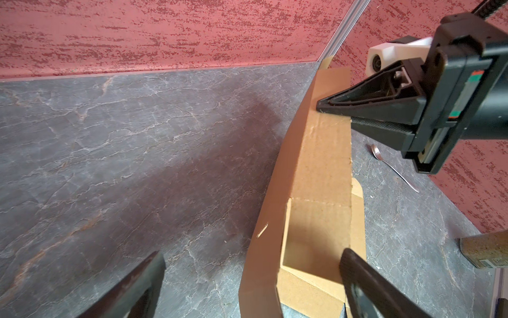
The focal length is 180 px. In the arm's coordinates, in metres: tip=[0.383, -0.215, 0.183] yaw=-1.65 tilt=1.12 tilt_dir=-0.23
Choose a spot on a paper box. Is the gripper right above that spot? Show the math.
Paper box: pixel (321, 165)
Spot straight below the gripper: (208, 282)
Offset right in the picture ~ 0.053 m
Offset up in the picture ~ 0.061 m
Picture right, in the arm's axes = (cos(yaw), sin(yaw)) = (cos(-1.65), sin(-1.65)) = (-0.079, -0.997)
Picture up, in the arm's axes = (-sin(yaw), cos(yaw)) = (0.997, -0.079)
Move = offset right * picture right + offset up * picture up = 0.053 * (-0.079, -0.997) + 0.061 * (0.997, -0.079) = (0.057, -0.058) m
Target = tip + move = (0.383, -0.215) + (0.057, -0.058) = (0.440, -0.273) m
Distance to move = sqrt(0.057**2 + (-0.058)**2) = 0.081 m
Lined up (within 0.02 m)? 0.081 >= 0.02, so no
